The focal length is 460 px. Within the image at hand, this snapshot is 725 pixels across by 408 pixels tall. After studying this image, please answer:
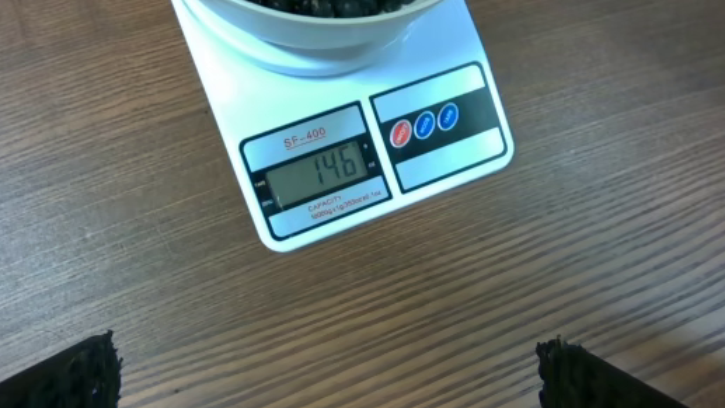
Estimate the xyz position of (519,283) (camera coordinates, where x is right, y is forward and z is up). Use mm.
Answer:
(94, 277, -48)

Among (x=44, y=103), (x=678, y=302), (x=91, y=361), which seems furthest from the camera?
(x=678, y=302)

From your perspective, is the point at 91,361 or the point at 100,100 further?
the point at 100,100

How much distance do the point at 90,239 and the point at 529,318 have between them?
0.252 meters

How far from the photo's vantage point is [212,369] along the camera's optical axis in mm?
240

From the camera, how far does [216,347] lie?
24.1cm

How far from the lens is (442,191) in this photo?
0.835ft

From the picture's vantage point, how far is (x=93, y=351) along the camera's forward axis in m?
0.084

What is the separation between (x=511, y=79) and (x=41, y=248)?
28.4 centimetres

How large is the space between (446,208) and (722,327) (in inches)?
7.85

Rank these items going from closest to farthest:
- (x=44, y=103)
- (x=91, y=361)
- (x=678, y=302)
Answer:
(x=91, y=361) → (x=44, y=103) → (x=678, y=302)

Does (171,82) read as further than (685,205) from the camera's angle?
No

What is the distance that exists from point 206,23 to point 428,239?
166 mm

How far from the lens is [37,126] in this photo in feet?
0.759

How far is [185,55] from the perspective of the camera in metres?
0.249

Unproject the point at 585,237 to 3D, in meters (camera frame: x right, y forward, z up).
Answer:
(0.137, 0.287, -0.021)

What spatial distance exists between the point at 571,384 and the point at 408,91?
185mm

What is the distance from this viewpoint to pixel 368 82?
0.796 ft

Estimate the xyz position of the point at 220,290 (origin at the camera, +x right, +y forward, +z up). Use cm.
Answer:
(-7.7, 24.4, -4.7)

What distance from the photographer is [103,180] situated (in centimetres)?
23.6

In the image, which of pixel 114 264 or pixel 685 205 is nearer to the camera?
pixel 114 264

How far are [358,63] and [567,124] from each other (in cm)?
14.2

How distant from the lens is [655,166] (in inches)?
11.79
